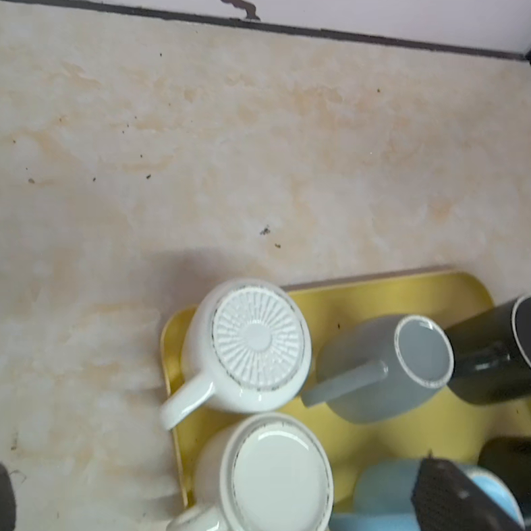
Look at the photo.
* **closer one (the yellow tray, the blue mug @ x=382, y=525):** the blue mug
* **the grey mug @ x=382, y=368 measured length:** 12.3 cm
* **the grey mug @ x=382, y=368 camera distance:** 34.5 cm
